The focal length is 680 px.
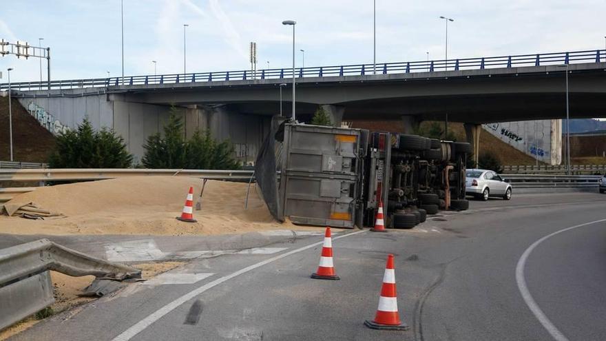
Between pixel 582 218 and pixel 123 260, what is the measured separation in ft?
61.3

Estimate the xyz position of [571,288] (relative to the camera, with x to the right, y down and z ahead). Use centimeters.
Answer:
(399, 176, 1002)

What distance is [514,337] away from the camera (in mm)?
6965

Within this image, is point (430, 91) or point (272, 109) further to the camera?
point (272, 109)

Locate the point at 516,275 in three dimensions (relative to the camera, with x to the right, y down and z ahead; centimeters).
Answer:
(350, 172, 1106)

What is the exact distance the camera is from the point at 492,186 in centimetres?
3444

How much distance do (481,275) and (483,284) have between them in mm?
957

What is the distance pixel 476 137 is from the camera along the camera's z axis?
72188 mm

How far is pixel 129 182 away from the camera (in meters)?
21.1

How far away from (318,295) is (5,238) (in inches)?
253

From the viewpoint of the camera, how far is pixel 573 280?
35.5 feet

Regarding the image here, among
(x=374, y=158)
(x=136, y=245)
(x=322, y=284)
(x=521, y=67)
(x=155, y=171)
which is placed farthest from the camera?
(x=521, y=67)

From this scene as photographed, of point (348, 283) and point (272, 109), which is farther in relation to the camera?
point (272, 109)

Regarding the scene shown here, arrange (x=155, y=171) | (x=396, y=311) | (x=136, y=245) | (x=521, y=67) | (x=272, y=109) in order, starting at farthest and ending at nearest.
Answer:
(x=272, y=109)
(x=521, y=67)
(x=155, y=171)
(x=136, y=245)
(x=396, y=311)

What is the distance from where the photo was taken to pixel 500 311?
824 centimetres

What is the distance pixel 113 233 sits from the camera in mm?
13852

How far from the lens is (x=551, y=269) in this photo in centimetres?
1194

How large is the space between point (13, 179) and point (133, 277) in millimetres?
9974

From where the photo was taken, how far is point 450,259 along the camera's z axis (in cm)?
1288

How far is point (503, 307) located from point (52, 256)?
5.43 metres

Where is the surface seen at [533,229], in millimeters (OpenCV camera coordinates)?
(6641, 1707, 19500)

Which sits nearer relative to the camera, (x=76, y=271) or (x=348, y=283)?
(x=76, y=271)

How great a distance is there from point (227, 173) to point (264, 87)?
3162 cm
